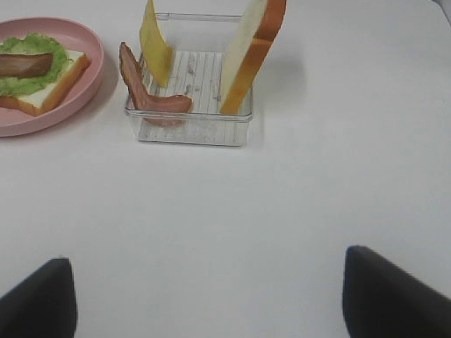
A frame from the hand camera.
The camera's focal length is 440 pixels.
**Question:** Starting from the current fingertip position, how should the arm move in the gripper frame to reach the bread slice @ <261, 19> (cm)?
**Answer:** right 6 / up 5 / forward 34

